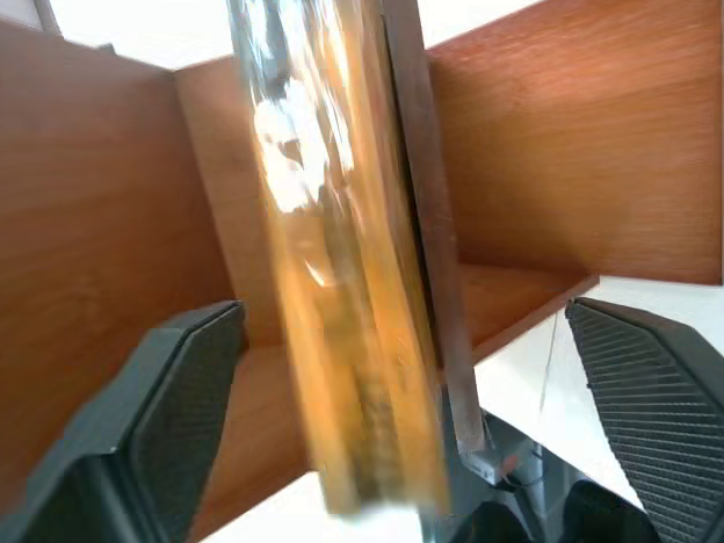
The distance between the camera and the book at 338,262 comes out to 4 inches.
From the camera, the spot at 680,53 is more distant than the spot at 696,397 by 6 inches.
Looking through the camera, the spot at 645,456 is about 3 inches away.
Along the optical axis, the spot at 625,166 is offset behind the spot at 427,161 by 5 inches.
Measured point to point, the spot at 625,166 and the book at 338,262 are 9 inches apart.
